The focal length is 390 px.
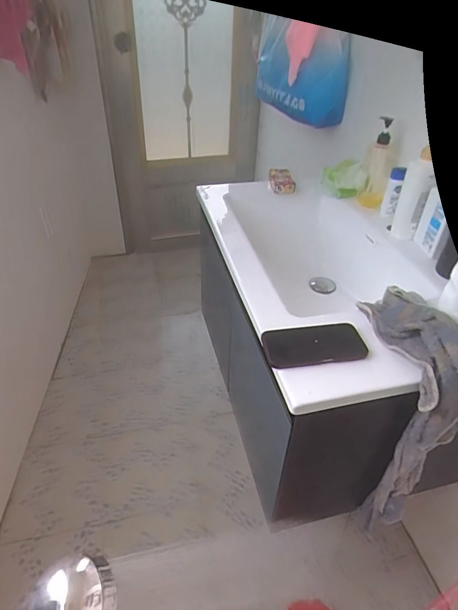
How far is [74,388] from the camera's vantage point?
159.8 centimetres

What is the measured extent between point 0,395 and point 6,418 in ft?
0.289

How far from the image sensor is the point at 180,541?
118.8 centimetres

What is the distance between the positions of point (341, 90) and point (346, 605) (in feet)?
4.906

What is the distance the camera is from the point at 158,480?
4.330 feet

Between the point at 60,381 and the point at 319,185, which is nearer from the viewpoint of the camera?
the point at 319,185

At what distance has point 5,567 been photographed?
1.115 meters

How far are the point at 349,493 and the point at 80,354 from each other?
1.284m

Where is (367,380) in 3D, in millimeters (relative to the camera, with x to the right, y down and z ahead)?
(213, 117, 606)

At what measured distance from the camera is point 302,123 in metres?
1.322

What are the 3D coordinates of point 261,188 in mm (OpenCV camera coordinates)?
(92, -334, 1127)

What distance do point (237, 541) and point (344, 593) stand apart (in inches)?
12.66

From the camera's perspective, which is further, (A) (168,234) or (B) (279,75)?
(A) (168,234)

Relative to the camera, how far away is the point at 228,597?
109.4cm

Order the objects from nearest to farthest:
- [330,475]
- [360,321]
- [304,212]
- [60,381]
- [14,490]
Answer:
1. [360,321]
2. [330,475]
3. [304,212]
4. [14,490]
5. [60,381]

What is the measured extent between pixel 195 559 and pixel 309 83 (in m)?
1.438

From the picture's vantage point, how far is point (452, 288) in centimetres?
68.1

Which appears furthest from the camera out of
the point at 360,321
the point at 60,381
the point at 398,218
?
the point at 60,381

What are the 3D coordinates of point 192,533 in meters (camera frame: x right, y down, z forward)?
(-0.113, 0.701, 1.207)

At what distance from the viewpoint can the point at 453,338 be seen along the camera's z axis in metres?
0.609

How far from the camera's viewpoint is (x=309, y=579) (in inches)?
43.93

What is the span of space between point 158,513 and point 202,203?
97.3 centimetres
